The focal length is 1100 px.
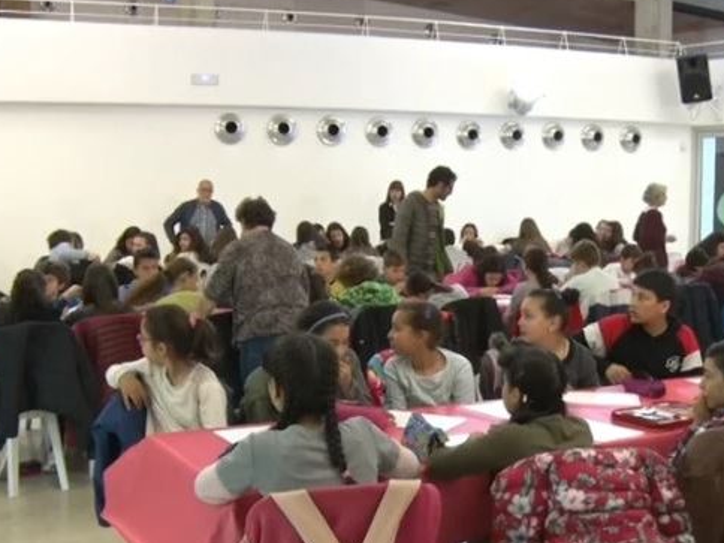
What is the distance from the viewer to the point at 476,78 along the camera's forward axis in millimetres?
12452

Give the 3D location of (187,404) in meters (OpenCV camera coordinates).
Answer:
(-0.57, 0.44, 3.61)

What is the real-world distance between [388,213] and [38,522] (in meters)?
6.77

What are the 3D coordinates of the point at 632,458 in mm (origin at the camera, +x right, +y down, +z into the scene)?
(640, 443, 2585)

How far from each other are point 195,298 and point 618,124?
31.4 feet

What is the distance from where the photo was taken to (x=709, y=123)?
13869 mm

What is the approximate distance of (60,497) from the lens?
4954 mm

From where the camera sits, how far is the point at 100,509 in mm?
3494

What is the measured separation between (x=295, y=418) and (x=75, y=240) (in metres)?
7.05

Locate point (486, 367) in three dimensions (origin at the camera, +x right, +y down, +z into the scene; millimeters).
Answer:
(466, 357, 4091)

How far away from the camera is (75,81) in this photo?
10742 millimetres

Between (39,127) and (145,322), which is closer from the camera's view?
(145,322)

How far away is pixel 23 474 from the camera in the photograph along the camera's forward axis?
5.33m

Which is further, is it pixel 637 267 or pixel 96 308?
pixel 637 267

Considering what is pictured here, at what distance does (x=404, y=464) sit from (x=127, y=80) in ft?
29.2

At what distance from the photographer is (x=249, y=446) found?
2.49 metres

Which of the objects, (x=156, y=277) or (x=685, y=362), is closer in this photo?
(x=685, y=362)

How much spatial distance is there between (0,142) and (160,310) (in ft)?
25.7

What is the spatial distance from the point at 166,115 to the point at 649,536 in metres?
9.38

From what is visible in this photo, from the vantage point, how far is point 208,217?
10.0m

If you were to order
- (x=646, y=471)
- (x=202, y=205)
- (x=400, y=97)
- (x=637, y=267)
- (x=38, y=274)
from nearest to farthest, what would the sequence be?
(x=646, y=471) < (x=38, y=274) < (x=637, y=267) < (x=202, y=205) < (x=400, y=97)

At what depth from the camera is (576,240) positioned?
805cm

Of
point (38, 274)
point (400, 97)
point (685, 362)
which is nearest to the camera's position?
point (685, 362)
